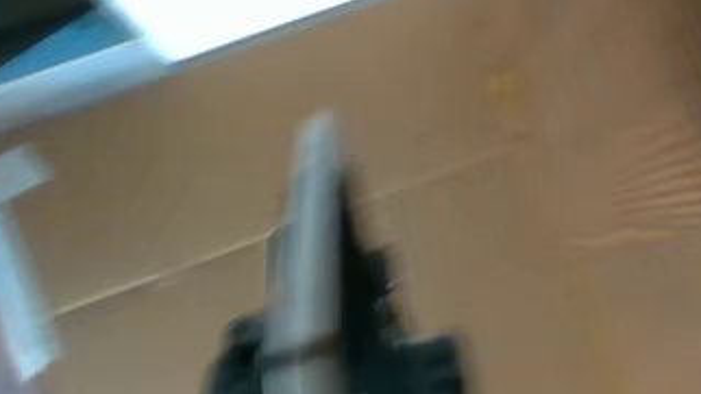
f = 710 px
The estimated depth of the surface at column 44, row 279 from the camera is 0.779m.
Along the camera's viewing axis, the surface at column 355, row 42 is 0.811m out.
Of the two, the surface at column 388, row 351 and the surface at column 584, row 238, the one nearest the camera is the surface at column 388, row 351.
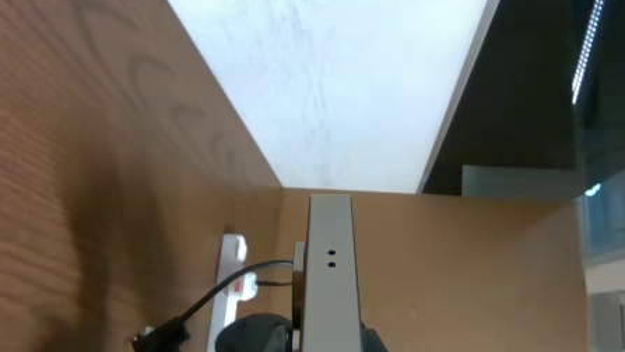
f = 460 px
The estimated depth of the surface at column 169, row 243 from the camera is 0.570m.
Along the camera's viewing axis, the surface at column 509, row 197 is 1.138m out.
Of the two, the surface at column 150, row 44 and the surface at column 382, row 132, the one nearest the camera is the surface at column 150, row 44.
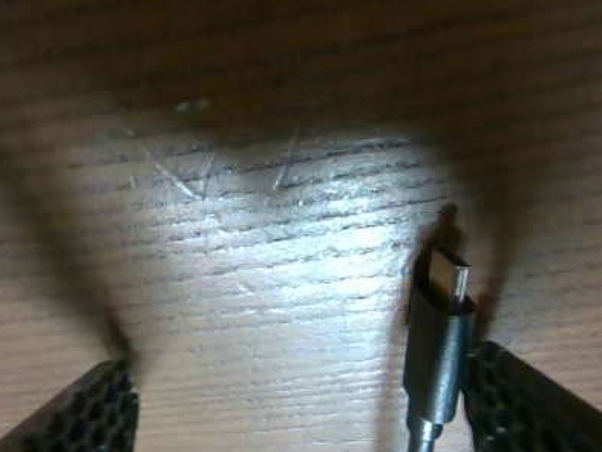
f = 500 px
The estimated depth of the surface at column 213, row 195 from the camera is 0.073m.
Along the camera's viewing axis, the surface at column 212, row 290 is 0.085m out.
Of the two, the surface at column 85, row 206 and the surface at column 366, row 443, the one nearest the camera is the surface at column 85, row 206.
